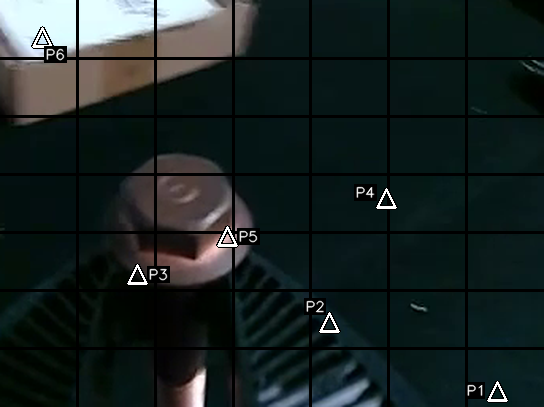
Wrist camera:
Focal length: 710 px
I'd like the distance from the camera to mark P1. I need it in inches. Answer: 16.0 inches.
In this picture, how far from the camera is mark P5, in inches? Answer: 4.5 inches.
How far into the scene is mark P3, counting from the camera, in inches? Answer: 4.4 inches.
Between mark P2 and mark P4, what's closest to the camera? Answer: Mark P2.
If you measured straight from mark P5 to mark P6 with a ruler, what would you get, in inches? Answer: 15.3 inches.
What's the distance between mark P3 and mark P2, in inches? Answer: 1.2 inches.
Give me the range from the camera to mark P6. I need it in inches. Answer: 18.0 inches.
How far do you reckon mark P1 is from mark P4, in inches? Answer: 5.4 inches.
